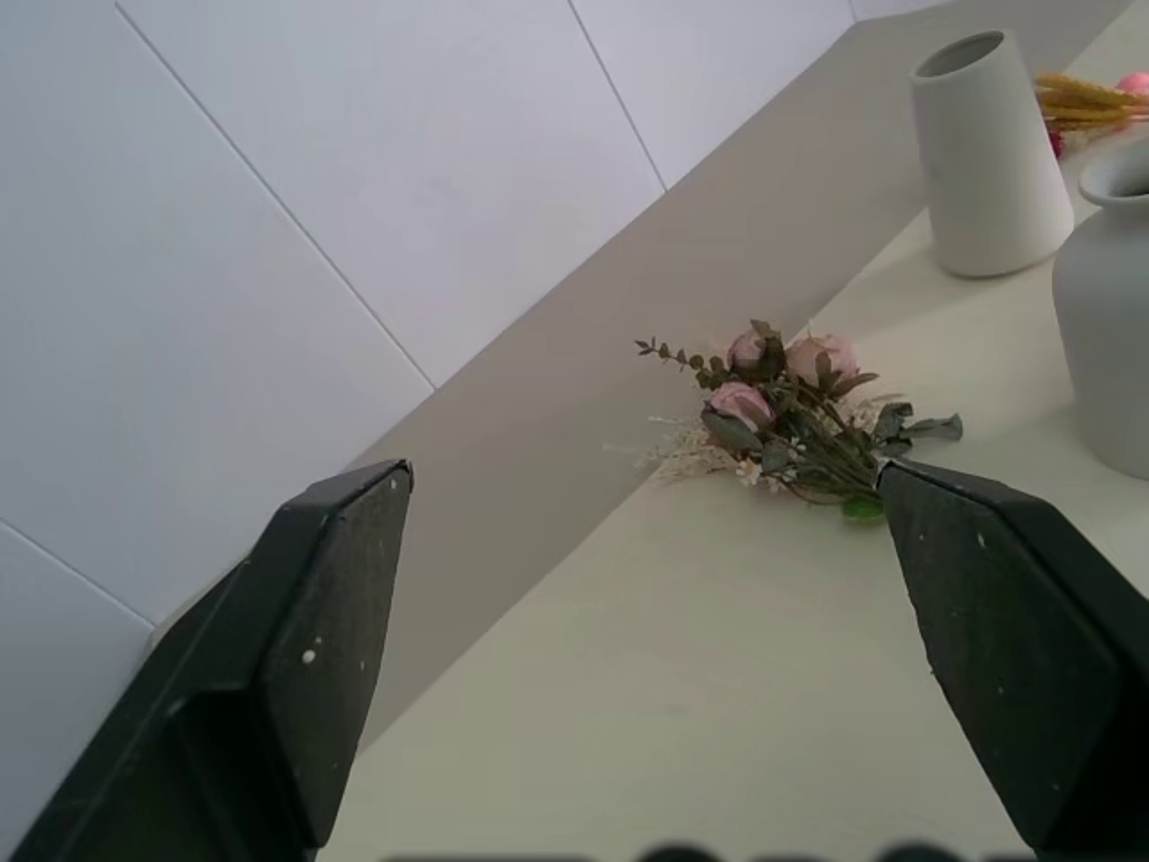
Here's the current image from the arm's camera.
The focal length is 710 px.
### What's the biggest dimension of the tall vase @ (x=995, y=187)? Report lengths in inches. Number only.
5.8

